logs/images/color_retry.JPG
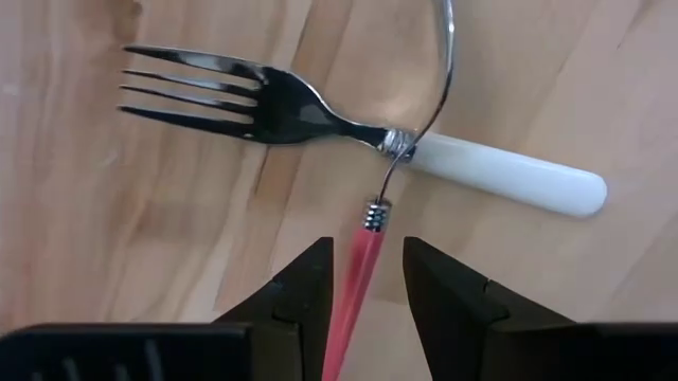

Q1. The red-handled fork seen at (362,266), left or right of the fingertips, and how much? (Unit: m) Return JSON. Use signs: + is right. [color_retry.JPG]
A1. {"right_m": -0.002}

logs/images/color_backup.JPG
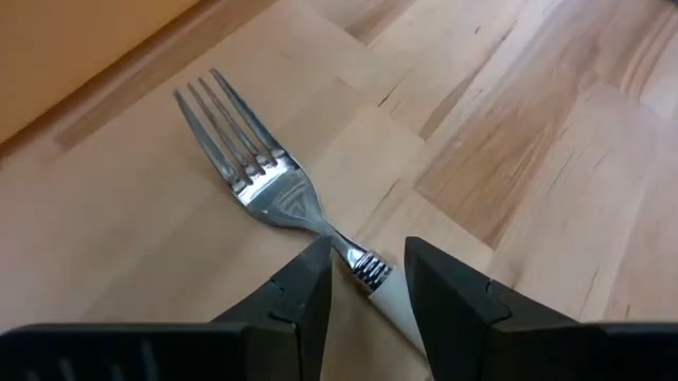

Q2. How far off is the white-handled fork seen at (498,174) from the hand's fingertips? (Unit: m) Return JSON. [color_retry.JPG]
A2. {"estimate_m": 0.058}

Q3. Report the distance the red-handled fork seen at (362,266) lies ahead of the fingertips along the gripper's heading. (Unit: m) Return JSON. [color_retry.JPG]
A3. {"estimate_m": 0.017}

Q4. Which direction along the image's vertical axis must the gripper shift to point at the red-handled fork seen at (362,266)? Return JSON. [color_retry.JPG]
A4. {"estimate": "down"}

